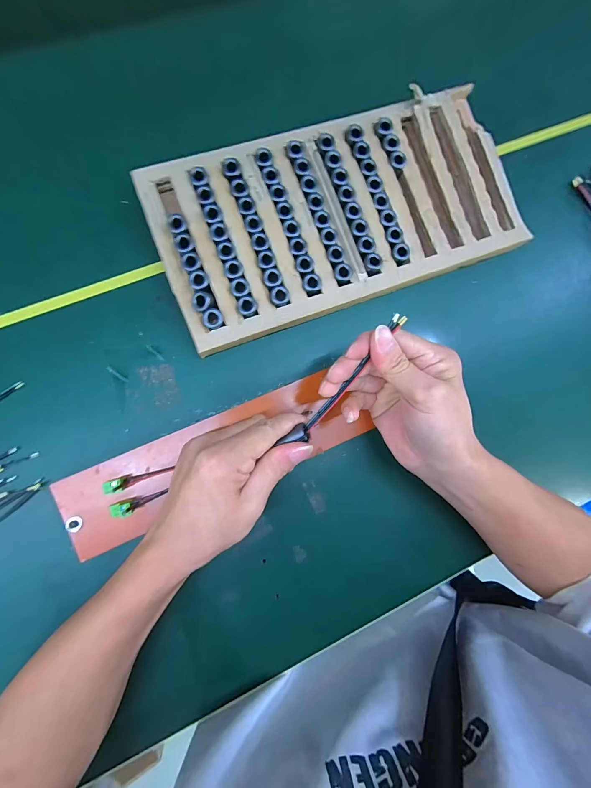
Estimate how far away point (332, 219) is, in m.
0.308
